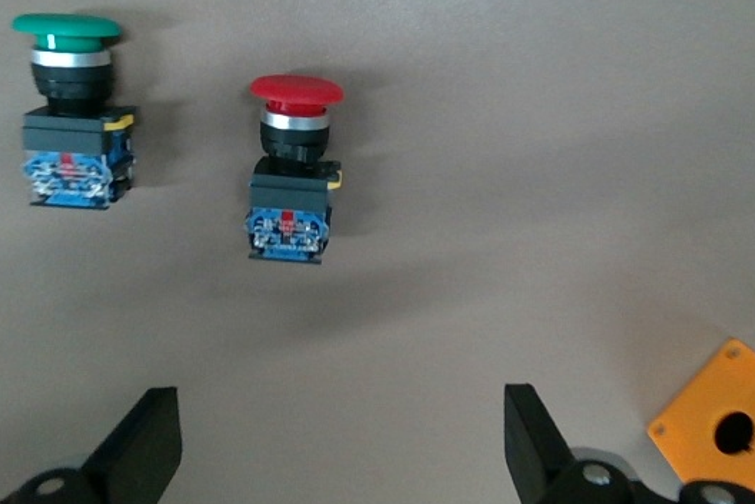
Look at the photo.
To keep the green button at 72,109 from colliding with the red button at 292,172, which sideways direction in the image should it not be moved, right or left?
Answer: Right.
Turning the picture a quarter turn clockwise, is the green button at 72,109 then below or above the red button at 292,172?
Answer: Above.
